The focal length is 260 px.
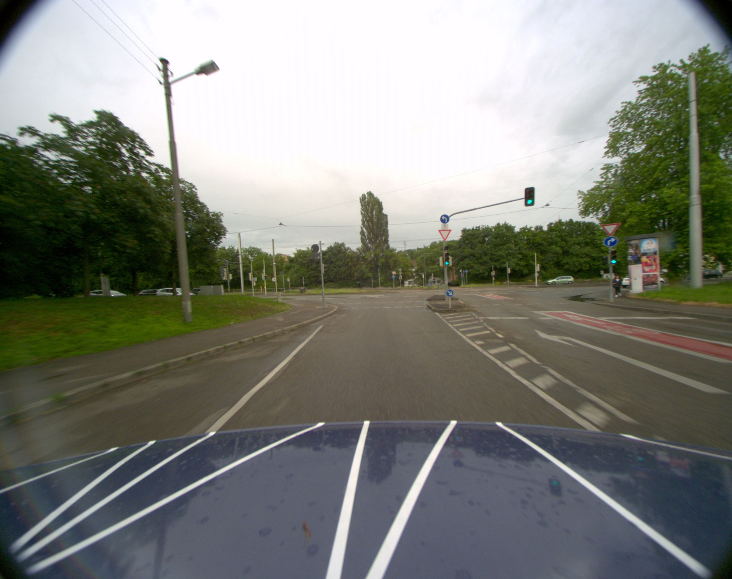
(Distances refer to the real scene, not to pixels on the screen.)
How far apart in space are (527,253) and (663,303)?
150 ft

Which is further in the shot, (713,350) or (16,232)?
(16,232)

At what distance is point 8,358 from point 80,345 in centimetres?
116

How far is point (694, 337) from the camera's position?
22.9ft

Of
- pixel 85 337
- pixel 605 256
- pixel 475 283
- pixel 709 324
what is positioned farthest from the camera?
pixel 605 256

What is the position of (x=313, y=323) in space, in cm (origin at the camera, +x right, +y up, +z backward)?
(-241, -139, -1151)

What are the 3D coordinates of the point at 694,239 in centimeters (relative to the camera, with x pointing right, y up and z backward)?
(2049, 334, -1612)

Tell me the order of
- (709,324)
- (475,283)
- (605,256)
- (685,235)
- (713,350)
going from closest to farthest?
(713,350) → (709,324) → (685,235) → (475,283) → (605,256)

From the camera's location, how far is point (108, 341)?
732cm

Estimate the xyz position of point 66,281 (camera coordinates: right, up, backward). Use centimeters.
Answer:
(-1574, 58, -1343)

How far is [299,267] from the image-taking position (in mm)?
62505

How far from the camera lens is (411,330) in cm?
945

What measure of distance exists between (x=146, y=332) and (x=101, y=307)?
9.83 feet

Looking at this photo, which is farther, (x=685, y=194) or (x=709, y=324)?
(x=685, y=194)

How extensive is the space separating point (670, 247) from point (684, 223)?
3080 millimetres

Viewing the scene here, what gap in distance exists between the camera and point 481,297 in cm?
2293

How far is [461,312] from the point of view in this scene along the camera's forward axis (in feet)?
44.0

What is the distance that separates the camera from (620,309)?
522 inches

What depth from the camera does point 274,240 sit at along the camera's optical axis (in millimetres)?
61016

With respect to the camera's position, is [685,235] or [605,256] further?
[605,256]

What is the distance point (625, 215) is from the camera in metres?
19.6

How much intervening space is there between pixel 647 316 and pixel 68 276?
1060 inches

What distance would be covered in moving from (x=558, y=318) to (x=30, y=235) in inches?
864
